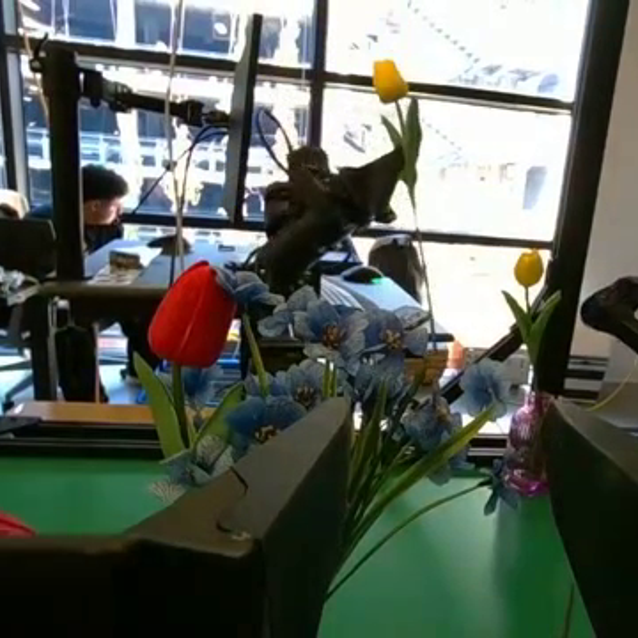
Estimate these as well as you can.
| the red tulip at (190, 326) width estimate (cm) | 3 |
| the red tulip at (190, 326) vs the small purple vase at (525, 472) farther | small purple vase |
